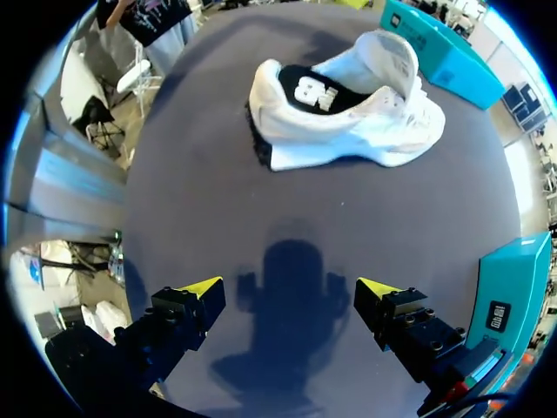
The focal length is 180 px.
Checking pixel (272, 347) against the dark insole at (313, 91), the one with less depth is the dark insole at (313, 91).
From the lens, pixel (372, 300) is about 3.2 in away.
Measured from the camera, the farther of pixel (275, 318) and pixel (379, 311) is pixel (275, 318).
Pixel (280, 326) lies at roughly 7.7 in from the camera.
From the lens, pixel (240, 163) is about 9.0 in away.
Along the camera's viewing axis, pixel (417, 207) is 8.4 in out.
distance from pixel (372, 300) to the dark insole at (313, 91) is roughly 7.2 in
